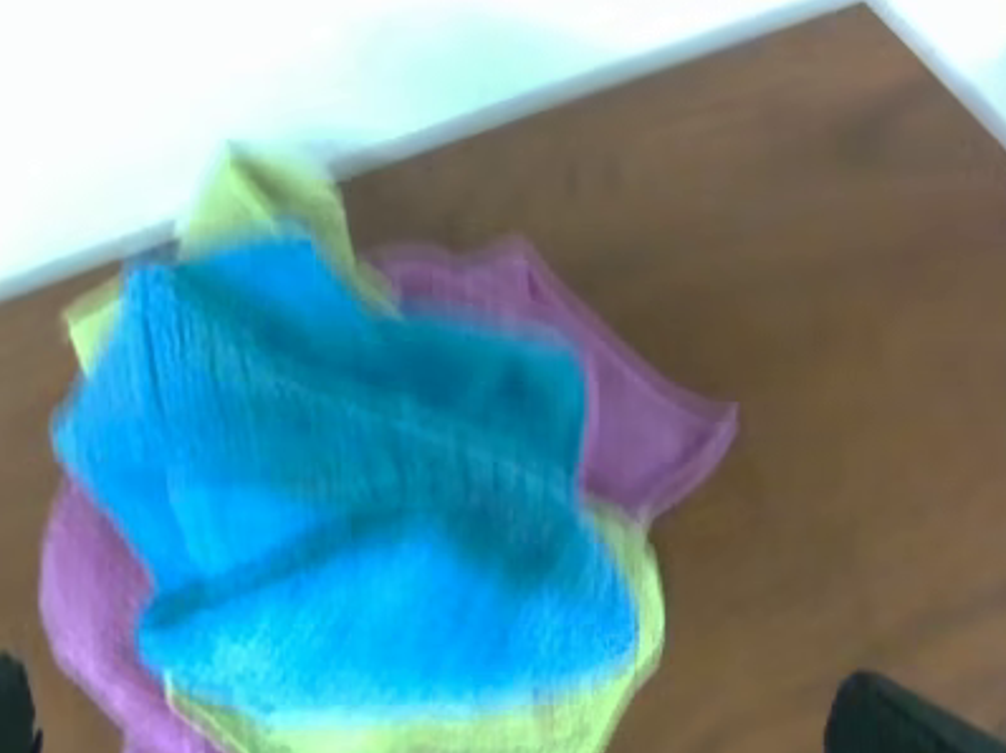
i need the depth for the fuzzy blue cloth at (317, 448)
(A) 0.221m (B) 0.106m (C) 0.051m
(A) 0.221m
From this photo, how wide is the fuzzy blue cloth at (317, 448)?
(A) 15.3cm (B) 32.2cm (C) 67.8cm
(A) 15.3cm
